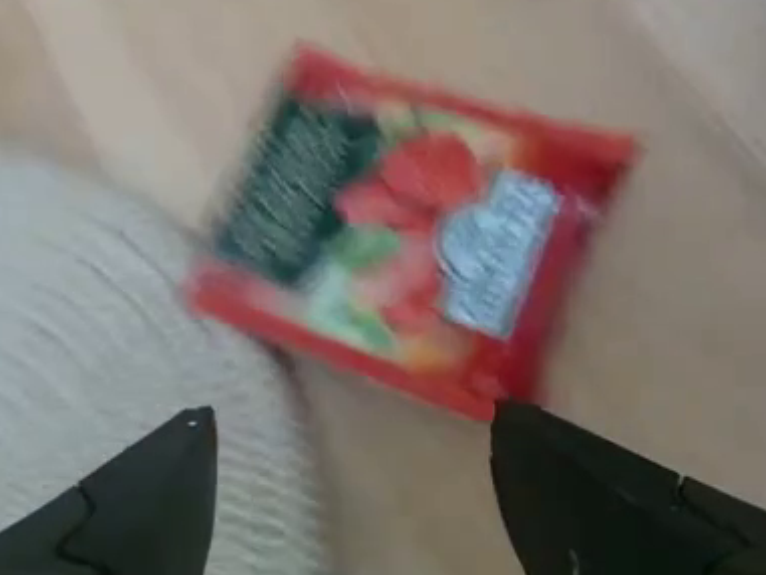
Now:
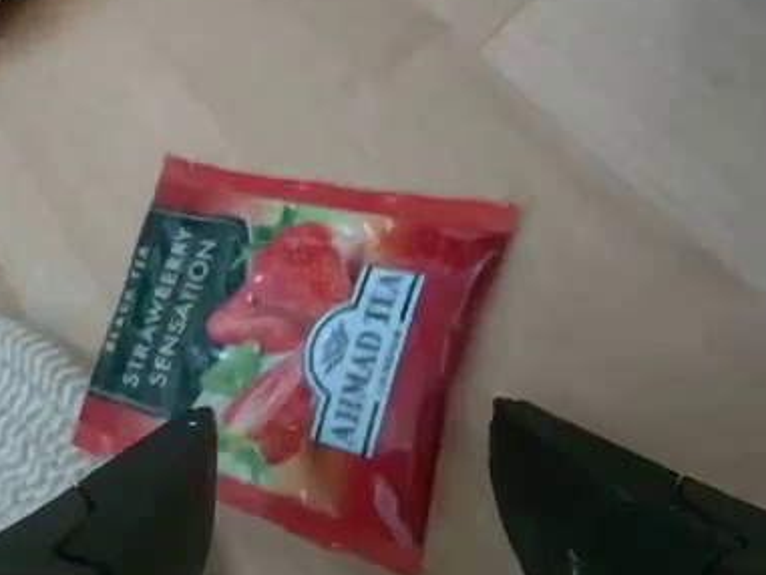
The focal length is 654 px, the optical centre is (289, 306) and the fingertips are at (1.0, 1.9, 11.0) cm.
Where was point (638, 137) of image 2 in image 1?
[754, 103]
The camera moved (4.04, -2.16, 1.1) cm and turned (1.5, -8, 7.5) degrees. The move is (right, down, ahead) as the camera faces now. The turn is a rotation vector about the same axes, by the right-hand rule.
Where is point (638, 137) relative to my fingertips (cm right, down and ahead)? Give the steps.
Match in image 1: (754, 103)
Lens distortion: small
With the camera's turn undone = (754, 103) rotated by (-1.5, 8, -7.5) degrees = (867, 28)
Parallax in x = 867 - 638 = 229 px
Pixels from centre = 867 - 289 = 578 px
Depth = (focal length * move right - pixels from centre * move ahead) / parallax = (654 * 4.04 - 578 * 1.1) / 229 = (2642.16 - 635.8) / 229 = 2006.36 / 229 = 8.8 cm
Right of the camera = (x - centre x) * depth / focal length = (638 - 289) * 8.8 / 654 = 4.7 cm
Down from the camera = (y - centre y) * depth / focal length = (137 - 306) * 8.8 / 654 = -2.3 cm
From the fingertips = (right, down, depth) - fingertips = (4.7, -2.3, 8.8) - (1.0, 1.9, 11.0) = (3.7, -4.2, -2.2) cm
Is that point where the fingertips would close? no
